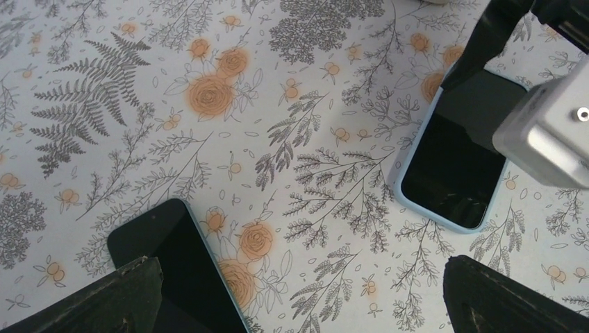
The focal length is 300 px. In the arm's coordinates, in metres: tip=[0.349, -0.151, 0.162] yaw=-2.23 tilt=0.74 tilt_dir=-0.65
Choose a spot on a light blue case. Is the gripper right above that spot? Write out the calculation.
Light blue case: at (457, 228)
Spot straight below the gripper: (304, 266)
Gap right in the image ≈ 0.123 m
Gap up in the image ≈ 0.028 m
Image right, in the arm's axes = (cos(yaw), sin(yaw)) = (cos(-2.23), sin(-2.23)) = (-0.612, -0.790)
Image up, in the arm's axes = (-sin(yaw), cos(yaw)) = (0.790, -0.612)
Move = gap right · image right + gap up · image up = 0.123 · (-0.612, -0.790) + 0.028 · (0.790, -0.612) = (-0.053, -0.114) m
Goal = tip + move = (0.349, -0.151) + (-0.053, -0.114) = (0.296, -0.265) m
Distance to move = √((-0.053)² + (-0.114)²) = 0.126 m
Lined up (within 0.02 m)? 0.126 ≥ 0.02, so no
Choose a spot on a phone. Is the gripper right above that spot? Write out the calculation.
Phone: at (449, 180)
Spot straight below the gripper: (304, 266)
Gap right in the image ≈ 0.121 m
Gap up in the image ≈ 0.067 m
Image right, in the arm's axes = (cos(yaw), sin(yaw)) = (cos(-2.23), sin(-2.23)) = (-0.612, -0.790)
Image up, in the arm's axes = (-sin(yaw), cos(yaw)) = (0.790, -0.612)
Move = gap right · image right + gap up · image up = 0.121 · (-0.612, -0.790) + 0.067 · (0.790, -0.612) = (-0.021, -0.137) m
Goal = tip + move = (0.349, -0.151) + (-0.021, -0.137) = (0.328, -0.288) m
Distance to move = √((-0.021)² + (-0.137)²) = 0.139 m
Lined up (within 0.02 m)? 0.139 ≥ 0.02, so no
